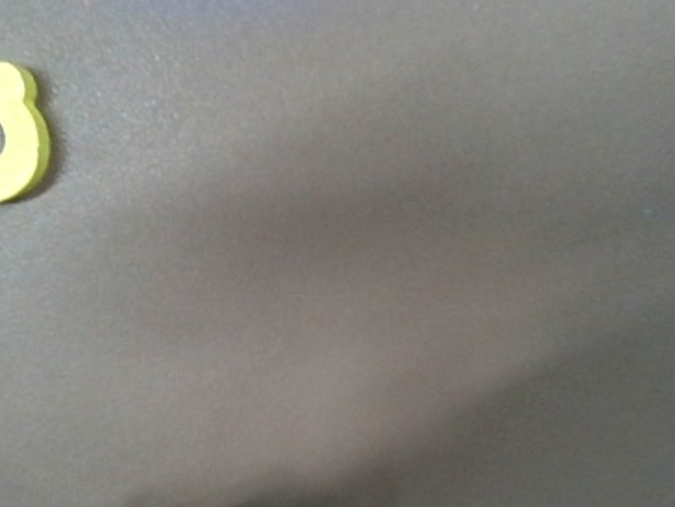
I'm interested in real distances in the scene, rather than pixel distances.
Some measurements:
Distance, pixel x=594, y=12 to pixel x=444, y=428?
about 90 mm
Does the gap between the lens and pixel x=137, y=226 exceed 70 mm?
yes
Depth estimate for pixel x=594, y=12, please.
about 148 mm
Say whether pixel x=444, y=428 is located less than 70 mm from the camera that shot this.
no
